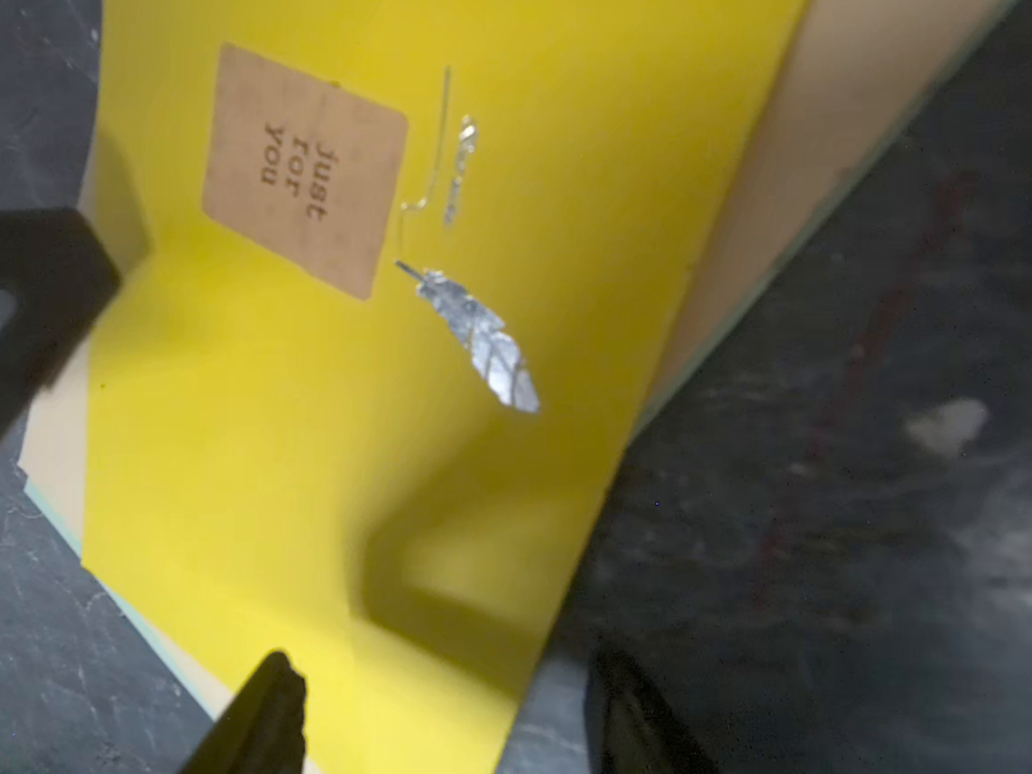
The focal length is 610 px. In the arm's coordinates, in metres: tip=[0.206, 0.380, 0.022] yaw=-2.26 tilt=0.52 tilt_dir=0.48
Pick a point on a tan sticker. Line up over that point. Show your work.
Tan sticker: at (303, 142)
Going straight down, the gripper lands at: (485, 641)
Error right in the picture: about -0.031 m
Error up in the picture: about 0.075 m
Picture right, in the arm's axes = (cos(yaw), sin(yaw)) = (cos(-2.26), sin(-2.26)) = (-0.636, -0.772)
Picture up, in the arm's axes = (-sin(yaw), cos(yaw)) = (0.772, -0.636)
Move = error right * picture right + error up * picture up = -0.031 * (-0.636, -0.772) + 0.075 * (0.772, -0.636) = (0.078, -0.024) m
New position = tip + move = (0.206, 0.380) + (0.078, -0.024) = (0.284, 0.356) m
Distance to move = sqrt(0.078^2 + (-0.024)^2) = 0.082 m
Lined up before moving (within 0.02 m)? 0.082 >= 0.02, so no
